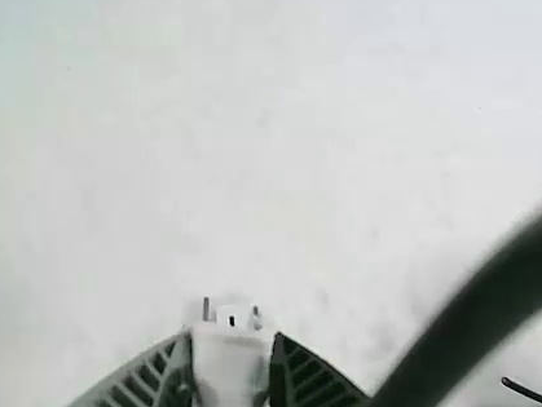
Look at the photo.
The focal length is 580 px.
### Estimate how far the spot at pixel (467,140) lies from the spot at pixel (154,324) in the physical scene.
~199 mm

### Estimate how far the spot at pixel (56,18) lies from the spot at pixel (370,231) in the physical scene.
~218 mm

### Estimate how far the spot at pixel (185,158) lies from the spot at pixel (454,259) in the physical scene.
~150 mm

### Along the viewing direction, how far away is the spot at pixel (154,324)?
~275 mm

### What distance is the spot at pixel (467,140) from the camera at?
~334 mm

### Let me know the depth of the spot at pixel (370,231).
~307 mm

### Tell me the distance from the viewpoint to the spot at pixel (185,158).
~313 mm

